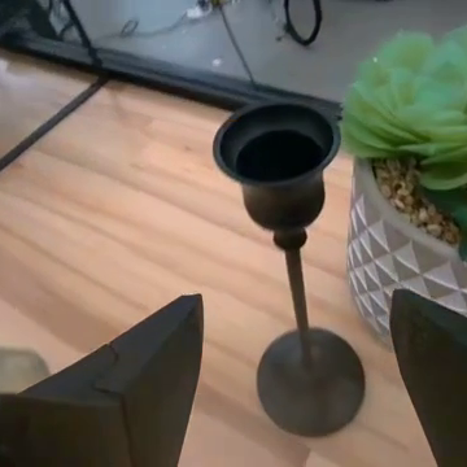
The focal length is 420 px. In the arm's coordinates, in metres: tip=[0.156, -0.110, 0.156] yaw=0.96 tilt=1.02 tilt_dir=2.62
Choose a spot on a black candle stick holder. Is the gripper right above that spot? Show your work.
Black candle stick holder: at (278, 138)
Spot straight below the gripper: (321, 445)
Gap right in the picture ~ -0.004 m
Gap up in the picture ~ 0.044 m
Picture right, in the arm's axes = (cos(yaw), sin(yaw)) = (cos(0.96), sin(0.96)) = (0.574, 0.819)
Picture up, in the arm's axes = (-sin(yaw), cos(yaw)) = (-0.819, 0.574)
Move = gap right * picture right + gap up * picture up = -0.004 * (0.574, 0.819) + 0.044 * (-0.819, 0.574) = (-0.038, 0.022) m
Target = tip + move = (0.156, -0.110) + (-0.038, 0.022) = (0.118, -0.088) m
Distance to move = sqrt((-0.038)**2 + 0.022**2) = 0.044 m
Lined up (within 0.02 m)? 0.044 >= 0.02, so no
